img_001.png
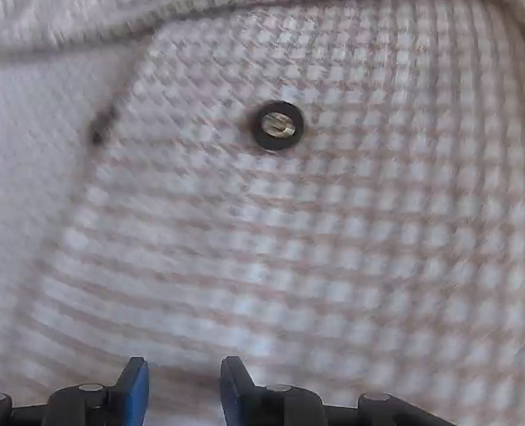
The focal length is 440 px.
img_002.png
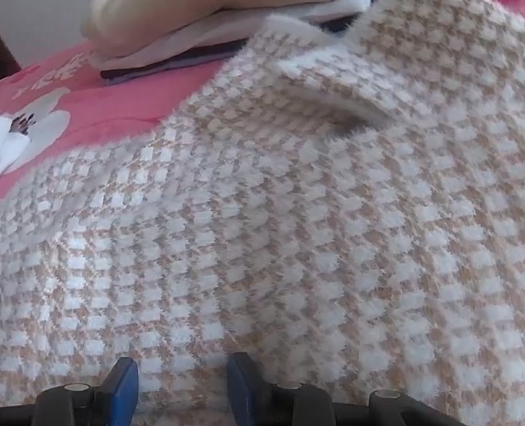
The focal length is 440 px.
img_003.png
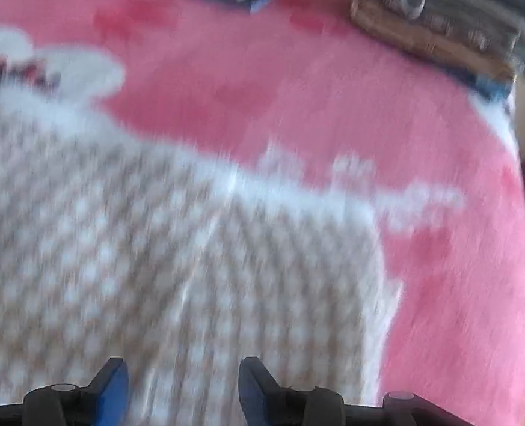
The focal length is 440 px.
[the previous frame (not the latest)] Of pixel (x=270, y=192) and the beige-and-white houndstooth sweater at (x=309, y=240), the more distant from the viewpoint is pixel (x=270, y=192).
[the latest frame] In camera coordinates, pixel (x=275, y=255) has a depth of 209 millimeters.
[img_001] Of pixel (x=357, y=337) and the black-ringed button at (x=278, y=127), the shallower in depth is pixel (x=357, y=337).
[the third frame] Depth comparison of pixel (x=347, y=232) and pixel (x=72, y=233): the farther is pixel (x=347, y=232).
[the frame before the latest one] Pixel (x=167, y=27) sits 359 millimeters from the camera.
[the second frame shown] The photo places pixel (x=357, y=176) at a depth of 158 millimeters.
